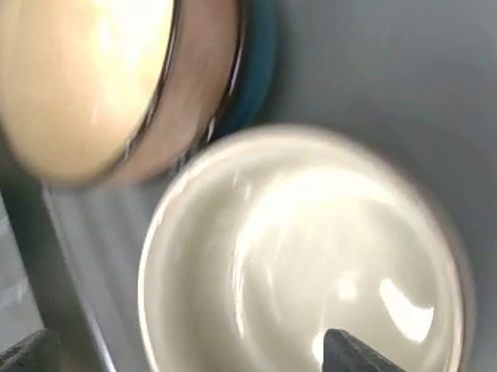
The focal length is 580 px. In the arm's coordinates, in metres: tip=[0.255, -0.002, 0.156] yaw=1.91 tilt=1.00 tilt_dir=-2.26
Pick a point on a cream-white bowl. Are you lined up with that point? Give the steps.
Cream-white bowl: pixel (301, 285)
Spot straight below the gripper: (389, 291)
Error right in the picture ≈ -0.044 m
Error up in the picture ≈ -0.001 m
Picture right, in the arm's axes = (cos(yaw), sin(yaw)) = (cos(1.91), sin(1.91)) = (-0.333, 0.943)
Picture up, in the arm's axes = (-sin(yaw), cos(yaw)) = (-0.943, -0.333)
Move = error right × picture right + error up × picture up = -0.044 × (-0.333, 0.943) + (-0.001) × (-0.943, -0.333) = (0.016, -0.041) m
Goal = tip + move = (0.255, -0.002) + (0.016, -0.041) = (0.271, -0.043) m
Distance to move = √(0.016² + (-0.041)²) = 0.044 m
Lined up (within 0.02 m)? 0.044 ≥ 0.02, so no
